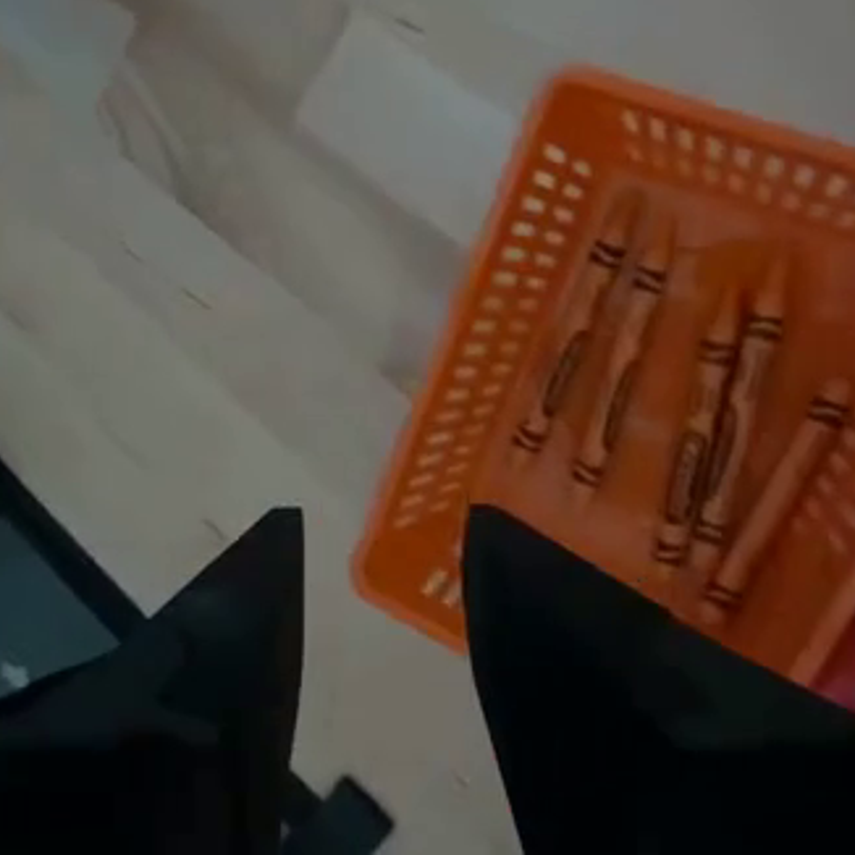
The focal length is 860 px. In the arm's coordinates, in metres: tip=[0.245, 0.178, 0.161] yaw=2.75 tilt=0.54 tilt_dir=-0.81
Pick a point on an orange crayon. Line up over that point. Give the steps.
Orange crayon: at (607, 413)
Spot straight below the gripper: (614, 375)
Gap right in the picture ≈ -0.001 m
Gap up in the picture ≈ -0.011 m
Picture right, in the arm's axes = (cos(yaw), sin(yaw)) = (cos(2.75), sin(2.75)) = (-0.924, 0.382)
Picture up, in the arm's axes = (-sin(yaw), cos(yaw)) = (-0.382, -0.924)
Move = gap right * picture right + gap up * picture up = -0.001 * (-0.924, 0.382) + (-0.011) * (-0.382, -0.924) = (0.005, 0.010) m
Goal = tip + move = (0.245, 0.178) + (0.005, 0.010) = (0.250, 0.188) m
Distance to move = sqrt(0.005^2 + 0.010^2) = 0.011 m
Lined up before moving (within 0.02 m)? 0.011 < 0.02, so yes
